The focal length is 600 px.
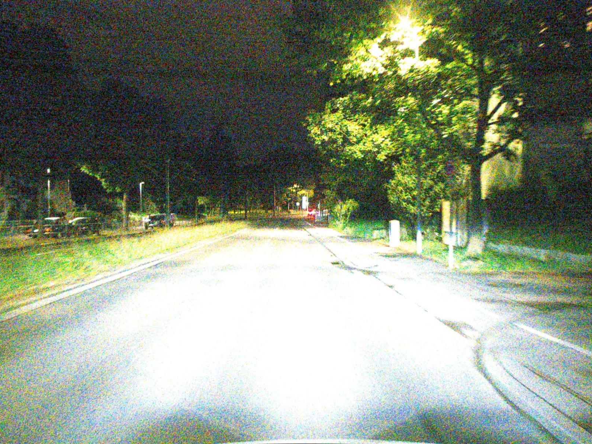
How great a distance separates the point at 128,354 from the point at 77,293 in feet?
17.7

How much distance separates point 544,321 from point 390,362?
3.47 metres

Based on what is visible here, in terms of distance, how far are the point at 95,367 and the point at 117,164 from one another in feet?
163

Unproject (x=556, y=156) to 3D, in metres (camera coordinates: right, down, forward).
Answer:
(10.01, -2.41, 22.84)

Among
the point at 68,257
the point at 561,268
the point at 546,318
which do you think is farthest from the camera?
the point at 561,268

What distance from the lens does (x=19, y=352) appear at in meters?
6.67

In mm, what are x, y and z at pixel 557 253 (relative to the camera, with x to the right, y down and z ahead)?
(7735, 887, 17617)

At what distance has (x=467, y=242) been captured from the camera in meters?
23.0

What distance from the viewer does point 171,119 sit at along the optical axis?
5820 cm

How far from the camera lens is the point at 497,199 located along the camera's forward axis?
70.8ft

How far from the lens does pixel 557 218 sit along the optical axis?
1746 centimetres

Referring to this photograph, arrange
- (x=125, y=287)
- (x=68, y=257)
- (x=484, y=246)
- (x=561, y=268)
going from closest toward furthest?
(x=125, y=287), (x=68, y=257), (x=561, y=268), (x=484, y=246)

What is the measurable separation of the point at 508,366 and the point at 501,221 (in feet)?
53.4

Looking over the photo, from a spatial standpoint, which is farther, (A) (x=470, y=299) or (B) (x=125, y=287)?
(B) (x=125, y=287)

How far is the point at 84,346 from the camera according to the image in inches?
275

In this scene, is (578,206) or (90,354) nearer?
(90,354)

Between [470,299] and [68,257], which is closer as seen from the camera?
[470,299]

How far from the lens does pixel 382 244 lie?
26.4m

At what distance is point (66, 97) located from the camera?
34997 millimetres

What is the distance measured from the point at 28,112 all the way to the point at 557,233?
28578mm

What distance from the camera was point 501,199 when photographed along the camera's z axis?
2126 centimetres

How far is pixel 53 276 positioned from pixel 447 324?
844cm

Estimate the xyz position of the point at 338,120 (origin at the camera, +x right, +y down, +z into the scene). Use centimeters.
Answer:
(203, -464, 2863)
